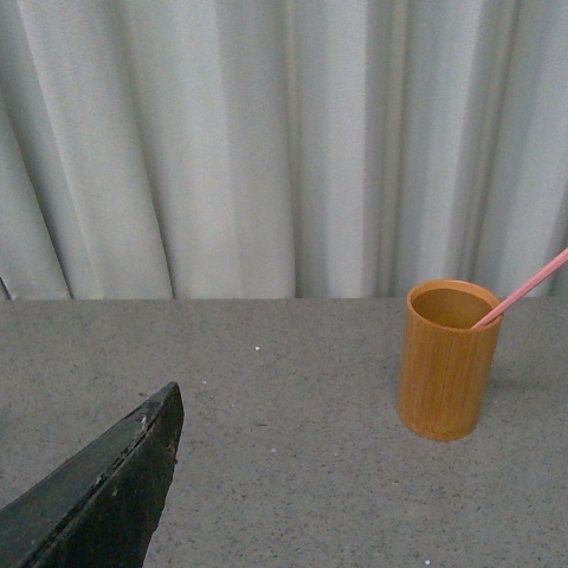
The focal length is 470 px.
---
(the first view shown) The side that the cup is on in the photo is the right.
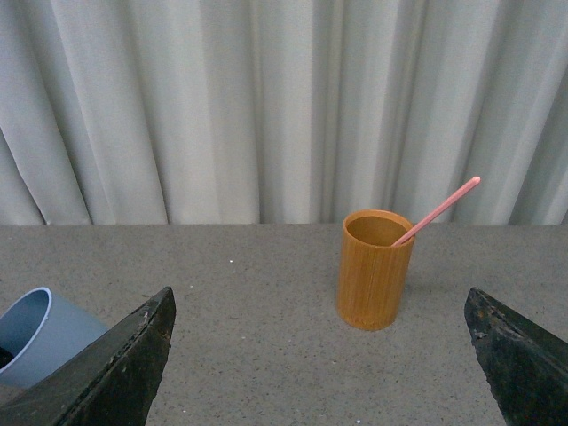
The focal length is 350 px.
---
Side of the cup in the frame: right.
